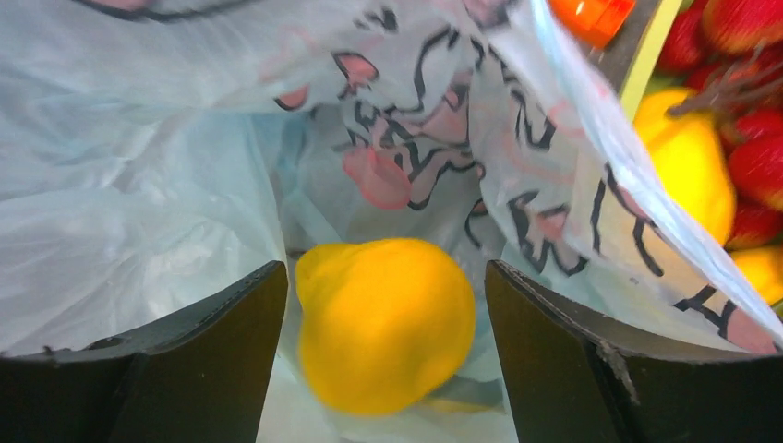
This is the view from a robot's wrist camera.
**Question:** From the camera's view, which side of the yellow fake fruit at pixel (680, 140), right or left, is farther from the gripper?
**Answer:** right

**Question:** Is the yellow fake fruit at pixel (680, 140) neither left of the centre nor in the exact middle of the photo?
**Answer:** yes

